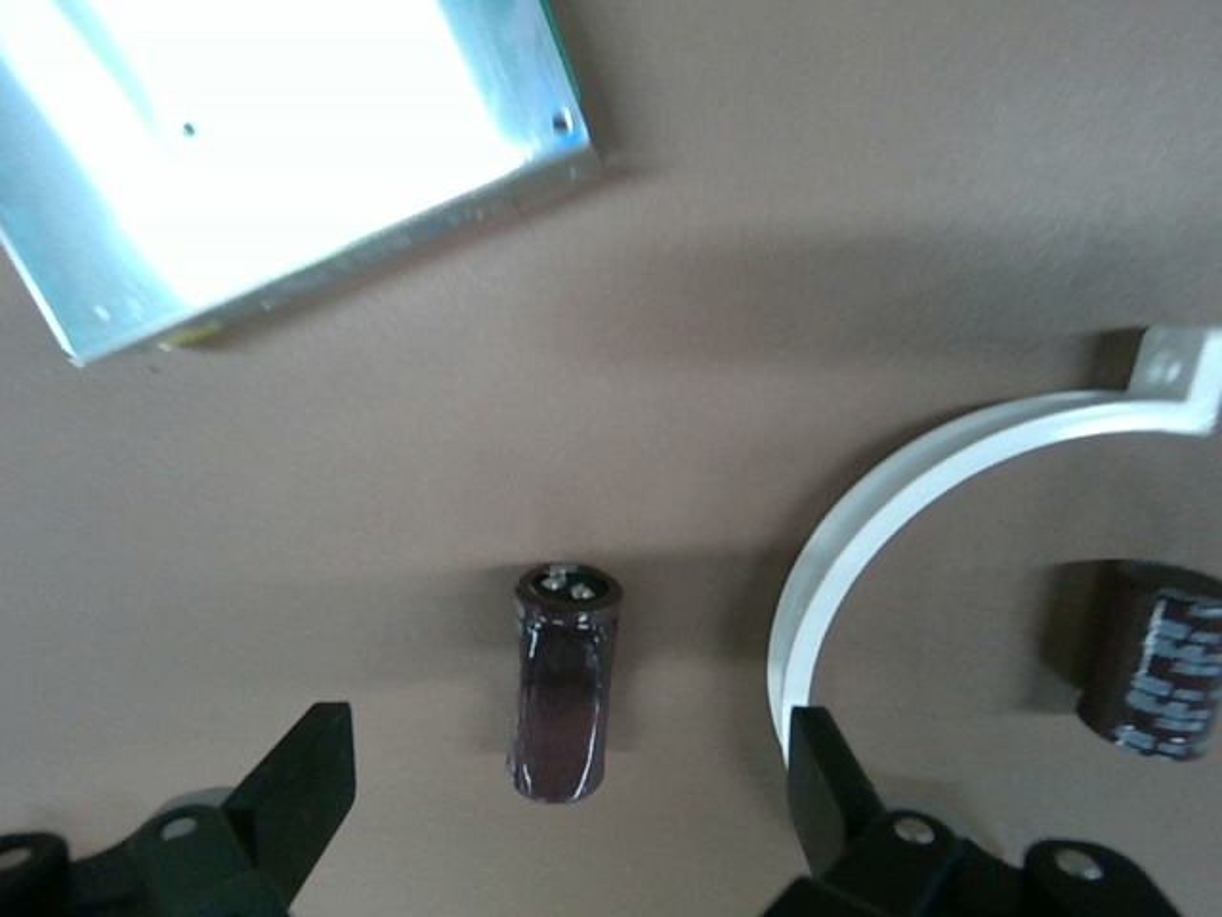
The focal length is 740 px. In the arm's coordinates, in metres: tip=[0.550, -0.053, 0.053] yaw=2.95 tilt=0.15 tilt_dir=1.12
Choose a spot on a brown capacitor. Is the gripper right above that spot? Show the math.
Brown capacitor: at (566, 682)
Spot straight below the gripper: (583, 667)
Offset right in the picture: about -0.005 m
Offset up in the picture: about -0.005 m
Picture right, in the arm's axes = (cos(yaw), sin(yaw)) = (cos(2.95), sin(2.95)) = (-0.982, 0.190)
Picture up, in the arm's axes = (-sin(yaw), cos(yaw)) = (-0.190, -0.982)
Move = offset right * picture right + offset up * picture up = -0.005 * (-0.982, 0.190) + (-0.005) * (-0.190, -0.982) = (0.006, 0.004) m
Goal = tip + move = (0.550, -0.053) + (0.006, 0.004) = (0.556, -0.049) m
Distance to move = sqrt(0.006^2 + 0.004^2) = 0.007 m
Lined up (within 0.02 m)? 0.007 < 0.02, so yes
